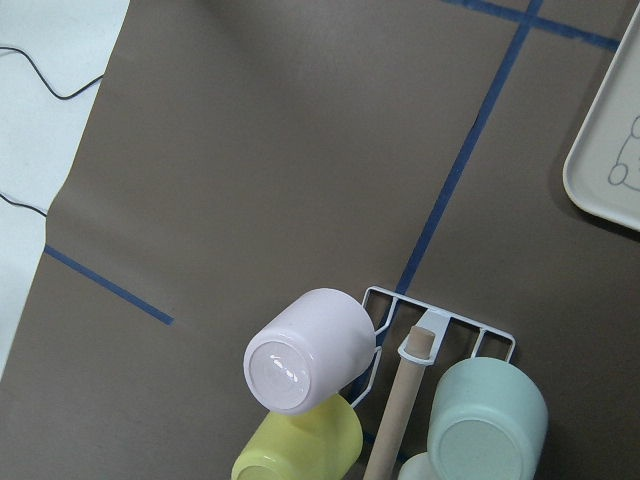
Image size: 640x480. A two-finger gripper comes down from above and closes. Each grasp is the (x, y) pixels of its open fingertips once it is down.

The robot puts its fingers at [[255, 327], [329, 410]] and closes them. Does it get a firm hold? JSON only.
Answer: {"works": true}

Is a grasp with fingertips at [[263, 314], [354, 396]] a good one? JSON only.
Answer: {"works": true}

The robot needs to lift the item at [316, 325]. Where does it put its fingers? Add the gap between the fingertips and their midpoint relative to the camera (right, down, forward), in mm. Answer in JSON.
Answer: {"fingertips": [[271, 303], [349, 402]], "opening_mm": 85, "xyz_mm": [-7, 74, 319]}

